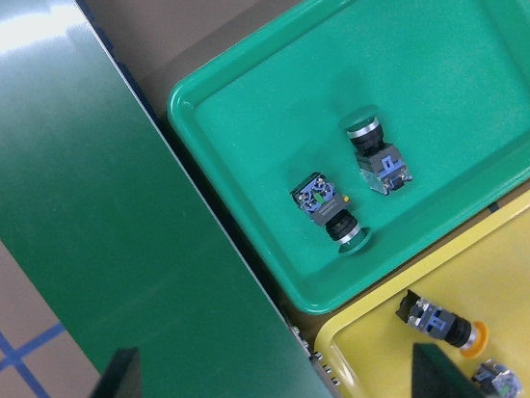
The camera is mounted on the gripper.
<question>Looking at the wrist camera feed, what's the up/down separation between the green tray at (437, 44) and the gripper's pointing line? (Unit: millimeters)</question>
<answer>173 mm up</answer>
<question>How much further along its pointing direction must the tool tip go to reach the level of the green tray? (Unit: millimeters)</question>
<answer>approximately 303 mm</answer>
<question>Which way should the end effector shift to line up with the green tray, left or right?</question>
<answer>right</answer>
